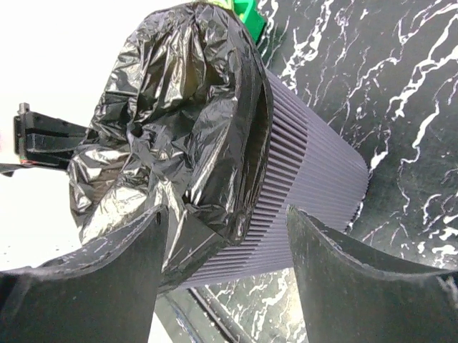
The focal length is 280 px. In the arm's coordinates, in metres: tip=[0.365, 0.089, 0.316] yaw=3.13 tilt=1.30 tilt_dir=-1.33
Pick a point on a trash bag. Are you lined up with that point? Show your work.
Trash bag: pixel (177, 138)
Where the gripper would land, going straight down: (392, 244)
Error right in the picture ~ -0.069 m
Error up in the picture ~ 0.071 m
Picture right, in the arm's axes = (cos(yaw), sin(yaw)) = (cos(3.13), sin(3.13)) = (-1.000, 0.012)
Picture up, in the arm's axes = (-sin(yaw), cos(yaw)) = (-0.012, -1.000)
Move = error right * picture right + error up * picture up = -0.069 * (-1.000, 0.012) + 0.071 * (-0.012, -1.000) = (0.068, -0.072) m
Goal = tip + move = (0.365, 0.089) + (0.068, -0.072) = (0.433, 0.017) m
Length of the move = sqrt(0.068**2 + (-0.072)**2) = 0.099 m
Lined up (within 0.02 m)? 0.099 >= 0.02, so no
